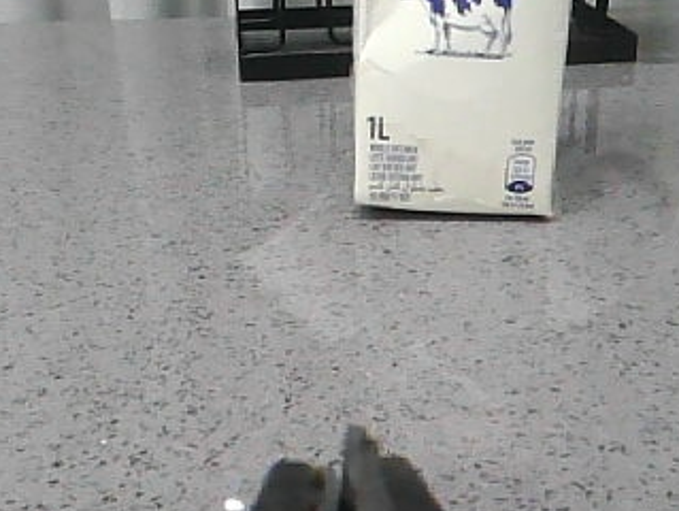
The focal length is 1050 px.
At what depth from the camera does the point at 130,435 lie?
0.881ft

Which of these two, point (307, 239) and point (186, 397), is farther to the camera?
point (307, 239)

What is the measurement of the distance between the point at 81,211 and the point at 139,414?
0.16 meters

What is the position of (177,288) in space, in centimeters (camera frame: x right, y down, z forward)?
(-5.4, 1.1, 34.8)

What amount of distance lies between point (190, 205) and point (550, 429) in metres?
0.20

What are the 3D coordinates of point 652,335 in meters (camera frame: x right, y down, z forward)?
(0.092, 0.024, 0.310)

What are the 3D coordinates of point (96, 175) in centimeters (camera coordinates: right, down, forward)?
(-10.5, -3.4, 45.3)

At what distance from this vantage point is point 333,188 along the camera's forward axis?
428 mm

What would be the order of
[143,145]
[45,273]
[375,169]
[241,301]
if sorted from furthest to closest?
[143,145]
[375,169]
[45,273]
[241,301]

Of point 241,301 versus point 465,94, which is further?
point 465,94

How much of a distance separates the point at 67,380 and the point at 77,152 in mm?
208

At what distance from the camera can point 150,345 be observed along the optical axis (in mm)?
312

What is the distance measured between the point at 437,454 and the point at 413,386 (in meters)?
0.03

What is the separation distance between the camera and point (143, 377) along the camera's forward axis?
0.968 feet

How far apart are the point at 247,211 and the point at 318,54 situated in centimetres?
20.0

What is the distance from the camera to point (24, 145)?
492 millimetres

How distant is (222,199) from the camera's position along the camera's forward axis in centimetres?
42.2

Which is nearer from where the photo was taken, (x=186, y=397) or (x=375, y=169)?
(x=186, y=397)

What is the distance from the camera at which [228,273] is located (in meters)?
0.36

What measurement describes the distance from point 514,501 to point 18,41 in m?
0.55

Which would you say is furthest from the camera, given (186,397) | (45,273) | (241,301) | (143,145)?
(143,145)

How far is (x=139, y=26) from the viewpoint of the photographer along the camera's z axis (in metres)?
0.72

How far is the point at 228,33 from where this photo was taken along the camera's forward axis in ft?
2.31
